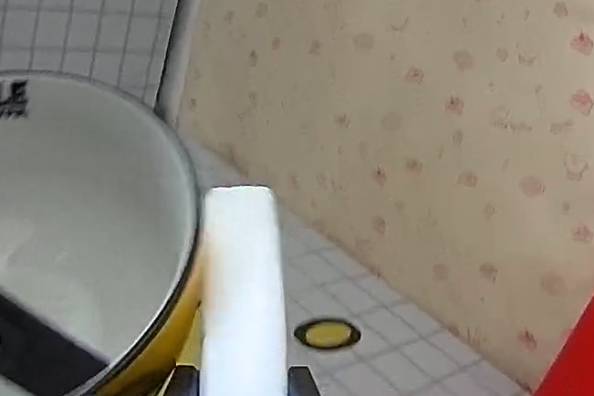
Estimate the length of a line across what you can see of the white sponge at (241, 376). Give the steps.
Real size ≈ 1.5 cm
Endpoints: (200, 375), (286, 378)
Size in the image = √((286 - 200)² + (378 - 375)²) = 86 px
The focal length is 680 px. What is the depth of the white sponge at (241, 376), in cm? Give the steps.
Depth = focal length · real size / size in the image = 680 · 1.5 / 86 = 11.9 cm
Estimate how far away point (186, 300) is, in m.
0.137
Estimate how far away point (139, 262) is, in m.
0.161
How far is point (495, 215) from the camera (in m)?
0.287
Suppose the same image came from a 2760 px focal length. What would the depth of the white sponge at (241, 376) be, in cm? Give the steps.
Depth = focal length · real size / size in the image = 2760 · 1.5 / 86 = 48.1 cm
